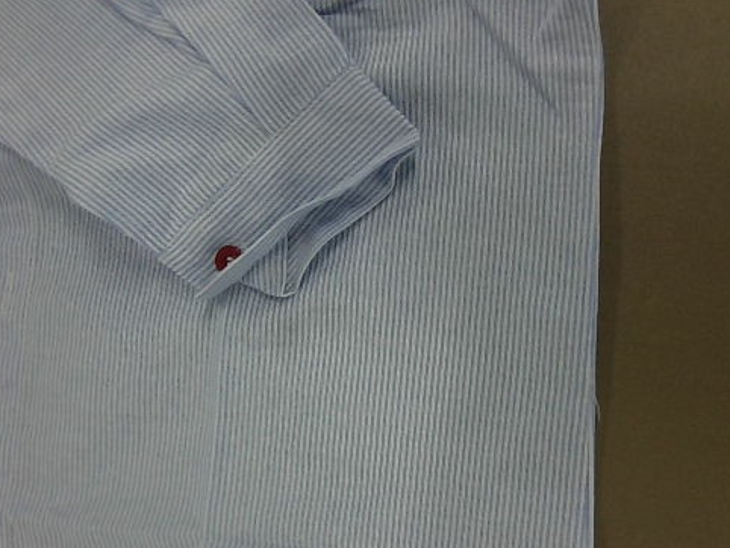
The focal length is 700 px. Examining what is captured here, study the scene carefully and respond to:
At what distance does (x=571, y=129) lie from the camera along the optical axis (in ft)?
0.884

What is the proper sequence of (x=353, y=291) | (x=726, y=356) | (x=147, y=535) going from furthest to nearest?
1. (x=147, y=535)
2. (x=353, y=291)
3. (x=726, y=356)

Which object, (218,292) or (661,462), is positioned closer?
(661,462)

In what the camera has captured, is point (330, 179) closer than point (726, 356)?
No

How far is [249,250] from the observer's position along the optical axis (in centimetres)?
29.4

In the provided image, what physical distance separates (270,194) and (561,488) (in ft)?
0.549

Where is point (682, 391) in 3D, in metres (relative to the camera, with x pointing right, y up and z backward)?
(0.120, -0.044, -0.260)

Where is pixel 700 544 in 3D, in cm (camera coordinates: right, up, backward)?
(12.6, -10.1, -25.7)

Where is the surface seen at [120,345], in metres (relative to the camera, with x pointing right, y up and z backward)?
(-0.109, -0.032, -0.320)

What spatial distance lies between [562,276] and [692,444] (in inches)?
3.12

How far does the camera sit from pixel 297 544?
0.298 metres

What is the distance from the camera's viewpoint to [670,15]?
10.36 inches

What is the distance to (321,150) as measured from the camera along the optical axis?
0.294m

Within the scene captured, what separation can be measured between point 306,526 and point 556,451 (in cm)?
10.8

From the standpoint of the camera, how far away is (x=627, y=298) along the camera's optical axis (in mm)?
266

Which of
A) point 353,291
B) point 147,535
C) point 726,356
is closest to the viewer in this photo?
point 726,356

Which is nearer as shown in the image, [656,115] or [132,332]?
[656,115]

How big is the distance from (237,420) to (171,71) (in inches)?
6.12

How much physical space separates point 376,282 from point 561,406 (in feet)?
0.289

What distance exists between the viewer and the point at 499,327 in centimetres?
27.8

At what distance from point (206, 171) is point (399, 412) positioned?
13.1cm

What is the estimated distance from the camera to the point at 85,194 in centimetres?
30.1

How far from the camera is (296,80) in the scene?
0.297 meters
